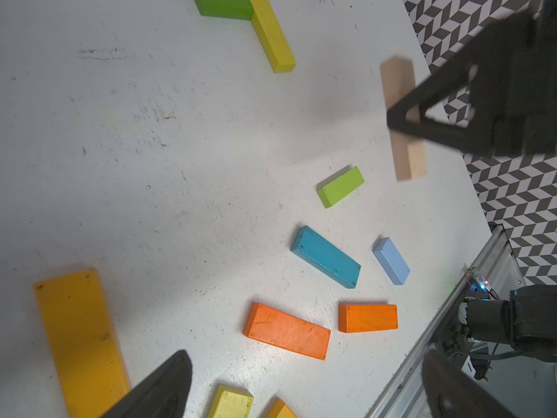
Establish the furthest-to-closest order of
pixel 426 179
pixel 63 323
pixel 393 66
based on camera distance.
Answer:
pixel 426 179
pixel 393 66
pixel 63 323

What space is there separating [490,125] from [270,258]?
0.646ft

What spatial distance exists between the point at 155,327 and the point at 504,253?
27.96 inches

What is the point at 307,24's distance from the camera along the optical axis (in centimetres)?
35.9

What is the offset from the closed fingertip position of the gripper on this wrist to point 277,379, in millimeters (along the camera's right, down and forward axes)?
(-7, 98, 125)

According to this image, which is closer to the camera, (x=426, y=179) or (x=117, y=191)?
(x=117, y=191)

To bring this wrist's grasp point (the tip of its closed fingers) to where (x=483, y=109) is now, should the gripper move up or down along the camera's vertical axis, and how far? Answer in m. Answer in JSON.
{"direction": "up", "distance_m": 0.110}

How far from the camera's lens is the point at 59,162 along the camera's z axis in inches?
7.23

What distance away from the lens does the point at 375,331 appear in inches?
11.33

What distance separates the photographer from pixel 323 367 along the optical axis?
243mm

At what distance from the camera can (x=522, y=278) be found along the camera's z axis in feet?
1.75

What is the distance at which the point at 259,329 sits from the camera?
210 mm

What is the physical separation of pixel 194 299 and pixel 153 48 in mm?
220

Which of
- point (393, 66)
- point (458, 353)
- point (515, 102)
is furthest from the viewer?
point (458, 353)

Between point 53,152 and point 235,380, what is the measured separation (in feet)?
0.71

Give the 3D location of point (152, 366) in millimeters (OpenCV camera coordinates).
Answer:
(-94, 112, 177)

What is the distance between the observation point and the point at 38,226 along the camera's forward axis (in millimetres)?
169

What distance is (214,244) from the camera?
0.722ft

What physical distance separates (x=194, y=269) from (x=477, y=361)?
0.49 metres

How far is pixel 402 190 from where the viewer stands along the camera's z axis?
1.267 ft

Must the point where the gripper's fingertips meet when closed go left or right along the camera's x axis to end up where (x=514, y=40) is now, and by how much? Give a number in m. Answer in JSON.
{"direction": "right", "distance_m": 0.110}

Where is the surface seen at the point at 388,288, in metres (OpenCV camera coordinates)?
(0.157, 0.106, 0.317)

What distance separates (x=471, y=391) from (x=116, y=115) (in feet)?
0.88

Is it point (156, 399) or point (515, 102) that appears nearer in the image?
point (156, 399)

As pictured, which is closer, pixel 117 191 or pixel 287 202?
pixel 117 191

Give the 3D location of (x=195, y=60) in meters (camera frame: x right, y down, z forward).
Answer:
(-0.084, -0.142, 0.256)

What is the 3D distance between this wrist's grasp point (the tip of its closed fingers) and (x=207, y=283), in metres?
0.14
